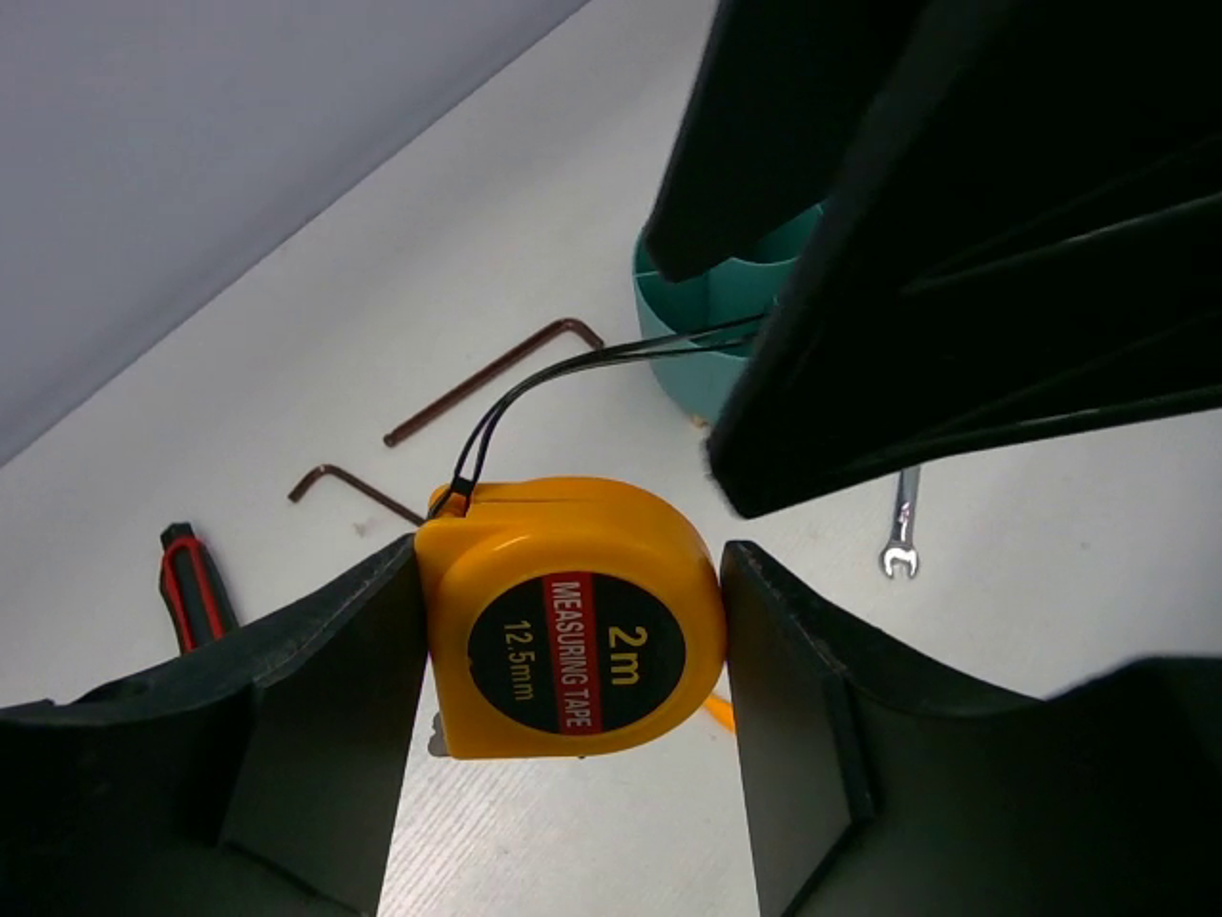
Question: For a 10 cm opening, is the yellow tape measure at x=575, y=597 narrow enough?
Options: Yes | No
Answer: Yes

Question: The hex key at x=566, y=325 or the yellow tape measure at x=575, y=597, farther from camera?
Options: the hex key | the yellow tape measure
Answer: the hex key

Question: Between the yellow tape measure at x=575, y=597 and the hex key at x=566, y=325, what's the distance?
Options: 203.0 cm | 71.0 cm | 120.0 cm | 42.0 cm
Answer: 42.0 cm

